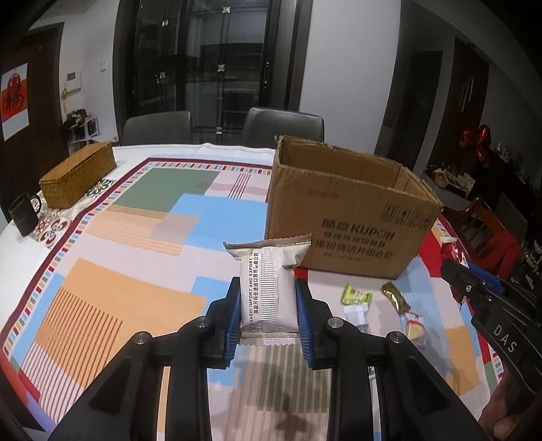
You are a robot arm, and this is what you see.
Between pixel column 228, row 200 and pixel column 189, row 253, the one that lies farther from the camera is pixel column 228, row 200.
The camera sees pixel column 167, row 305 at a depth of 24 centimetres.
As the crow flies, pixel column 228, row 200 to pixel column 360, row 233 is 28 centimetres.
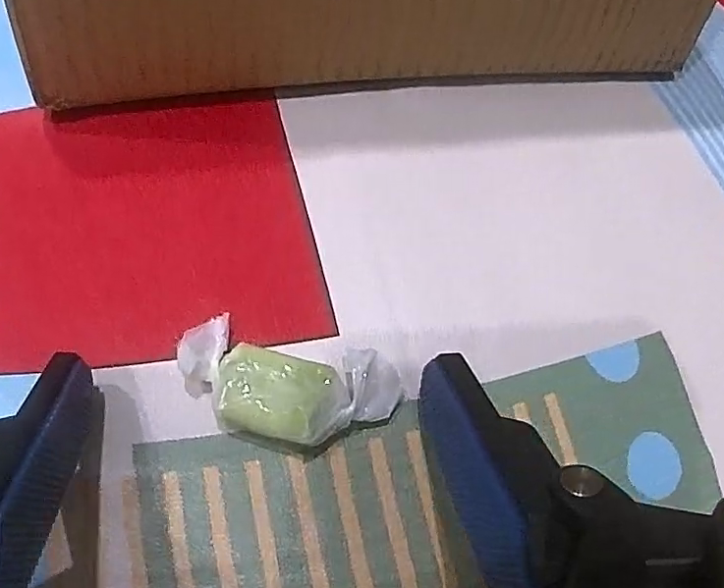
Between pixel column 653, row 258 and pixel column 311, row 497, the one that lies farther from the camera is pixel column 653, row 258.
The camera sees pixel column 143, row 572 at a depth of 10 centimetres.
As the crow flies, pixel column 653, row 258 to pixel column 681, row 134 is 6 centimetres.
